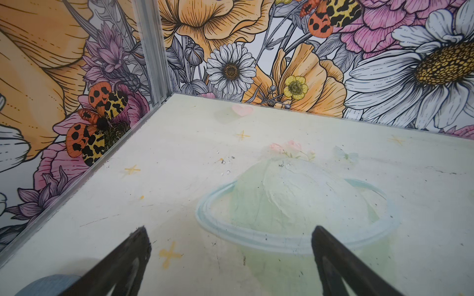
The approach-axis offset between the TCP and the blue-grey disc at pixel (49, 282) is 1.2 centimetres.
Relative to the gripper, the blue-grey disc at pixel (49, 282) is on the left.
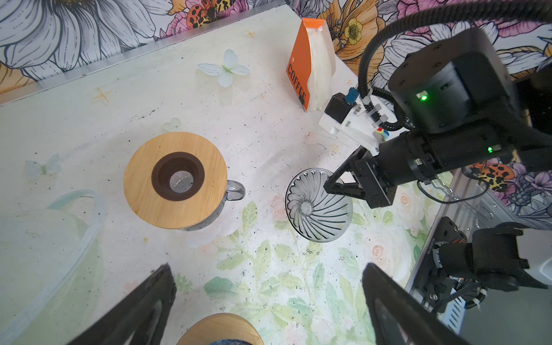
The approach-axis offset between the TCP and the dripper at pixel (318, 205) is 21.8 centimetres.
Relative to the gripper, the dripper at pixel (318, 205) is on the right.
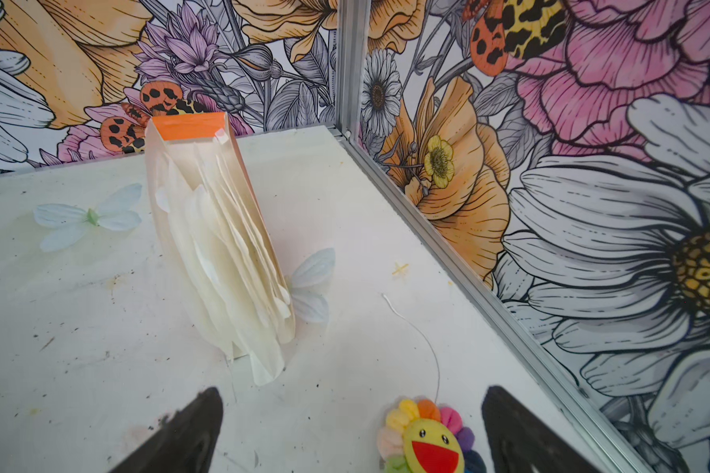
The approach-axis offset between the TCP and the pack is 9.2 centimetres.
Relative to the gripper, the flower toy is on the right.
